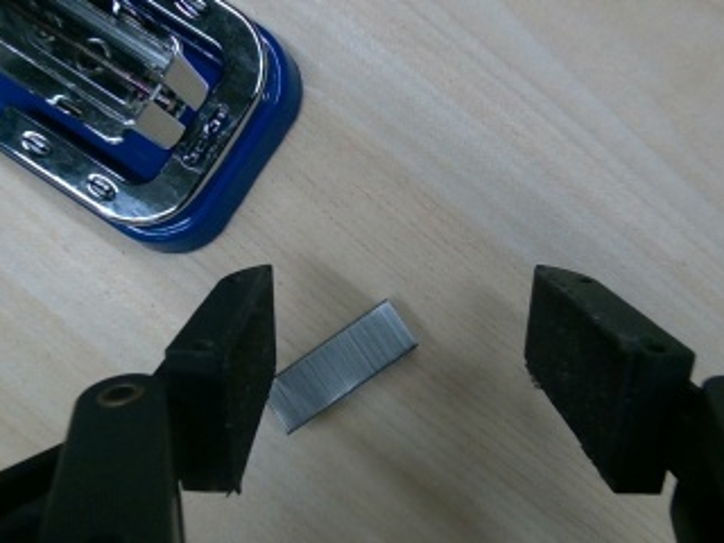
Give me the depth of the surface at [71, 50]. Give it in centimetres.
9.2 centimetres.

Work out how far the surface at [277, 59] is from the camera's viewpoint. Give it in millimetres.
111 millimetres.

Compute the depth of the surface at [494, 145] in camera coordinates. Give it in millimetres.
119 millimetres.

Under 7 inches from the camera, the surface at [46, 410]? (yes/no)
Yes.

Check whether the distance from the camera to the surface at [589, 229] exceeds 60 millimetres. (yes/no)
Yes.

